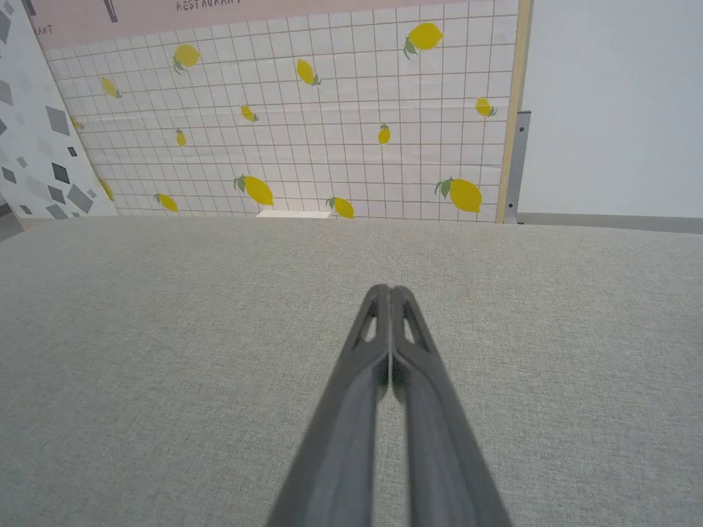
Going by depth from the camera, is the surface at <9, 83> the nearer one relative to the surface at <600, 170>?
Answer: no
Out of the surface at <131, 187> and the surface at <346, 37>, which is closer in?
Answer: Closer: the surface at <346, 37>
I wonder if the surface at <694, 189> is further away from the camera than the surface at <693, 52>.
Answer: yes
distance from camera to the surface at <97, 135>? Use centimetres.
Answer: 113.4 centimeters from the camera.
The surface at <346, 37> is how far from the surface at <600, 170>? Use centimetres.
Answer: 75.6 centimeters
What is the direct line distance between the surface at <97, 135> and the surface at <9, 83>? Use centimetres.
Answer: Straight line: 31.5 centimeters.
